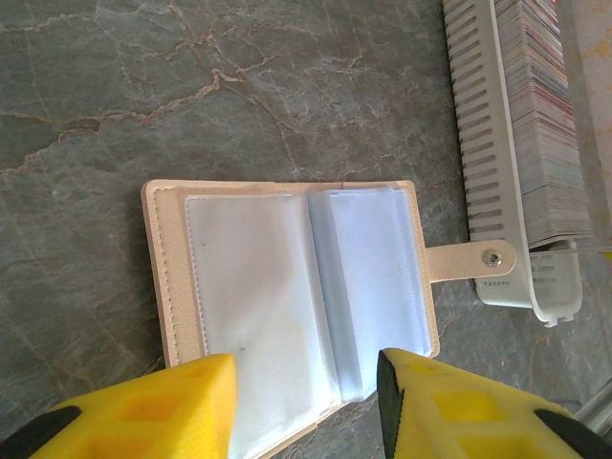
estimated depth of point (558, 238) (cm): 23.3
point (130, 427) → point (450, 73) length (cm): 31.6
sensor-to-point (130, 427) distance (cm): 6.0
farther-by point (450, 73) vs point (113, 208) (cm): 17.0
z offset point (287, 92) from point (67, 323) (cm): 7.0
measured depth of point (373, 147) (cm): 21.7
range point (558, 238) to point (373, 147) (cm): 13.1
distance point (113, 208) to point (287, 92) (cm): 9.9
